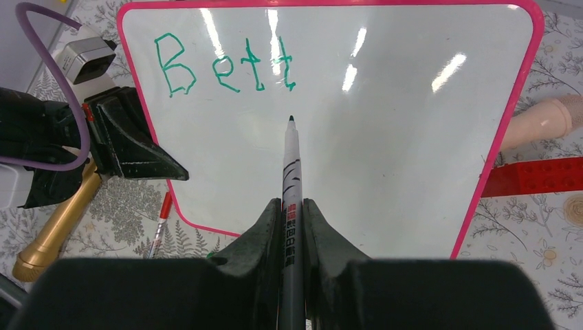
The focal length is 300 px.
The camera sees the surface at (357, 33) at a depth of 20.6 cm.
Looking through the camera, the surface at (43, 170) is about 35.1 cm away.
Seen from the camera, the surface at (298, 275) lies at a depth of 10.2 cm.
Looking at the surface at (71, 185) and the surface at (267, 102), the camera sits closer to the surface at (267, 102).
